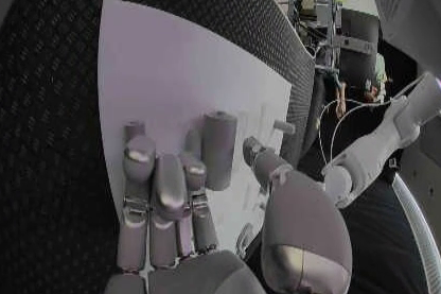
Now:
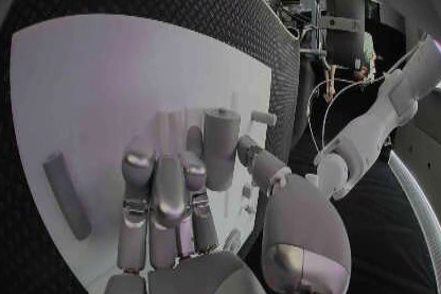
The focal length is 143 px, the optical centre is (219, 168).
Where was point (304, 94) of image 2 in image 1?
[315, 108]
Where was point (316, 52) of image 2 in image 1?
[329, 69]
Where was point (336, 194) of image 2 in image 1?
[340, 203]
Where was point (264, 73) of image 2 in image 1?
[284, 86]
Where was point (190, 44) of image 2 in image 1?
[237, 57]
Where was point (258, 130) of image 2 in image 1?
[276, 137]
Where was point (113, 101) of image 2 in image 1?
[183, 91]
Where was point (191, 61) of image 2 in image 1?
[236, 71]
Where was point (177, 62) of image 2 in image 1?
[228, 70]
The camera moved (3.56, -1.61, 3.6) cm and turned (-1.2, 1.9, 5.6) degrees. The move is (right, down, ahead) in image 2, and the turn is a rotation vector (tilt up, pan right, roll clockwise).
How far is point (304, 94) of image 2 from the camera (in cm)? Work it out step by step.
Match in image 1: (315, 108)
Lens distortion: too large to triangulate
Estimated depth ≈ 116.6 cm
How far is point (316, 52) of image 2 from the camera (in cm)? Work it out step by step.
Match in image 1: (329, 69)
Lens distortion: too large to triangulate
Estimated depth ≈ 80.7 cm
